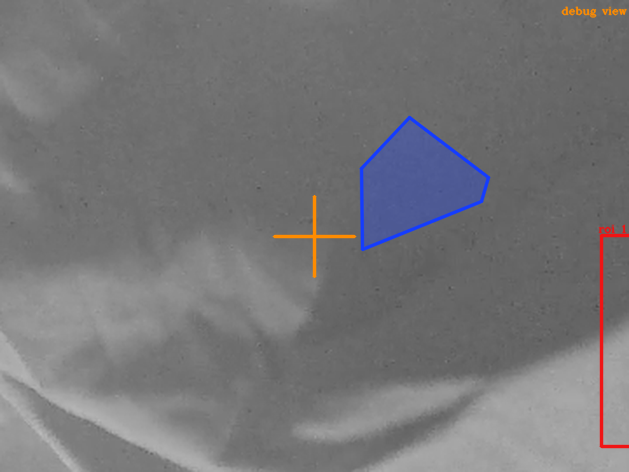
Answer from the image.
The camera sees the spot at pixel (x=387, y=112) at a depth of 17.7 centimetres.
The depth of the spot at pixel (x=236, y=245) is 17.5 centimetres.
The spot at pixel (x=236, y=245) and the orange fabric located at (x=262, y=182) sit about 1.8 centimetres from each other.
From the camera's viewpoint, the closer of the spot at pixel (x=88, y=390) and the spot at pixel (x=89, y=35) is the spot at pixel (x=88, y=390).
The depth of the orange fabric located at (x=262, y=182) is 17.9 centimetres.
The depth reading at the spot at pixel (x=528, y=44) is 17.2 centimetres.
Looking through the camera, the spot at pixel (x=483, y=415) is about 14.8 centimetres away.
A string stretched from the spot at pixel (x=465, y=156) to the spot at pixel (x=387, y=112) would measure 2.3 centimetres.
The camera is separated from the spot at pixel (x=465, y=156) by 17.0 centimetres.
